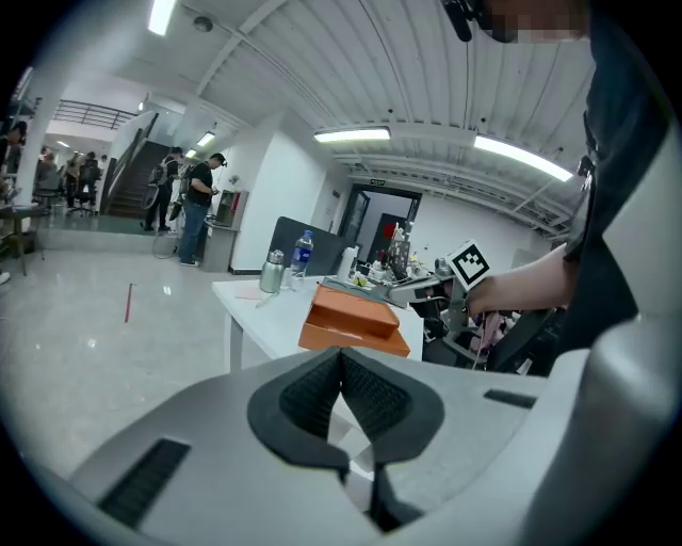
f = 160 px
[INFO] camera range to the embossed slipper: No embossed slipper visible
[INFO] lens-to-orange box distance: 1.3 ft
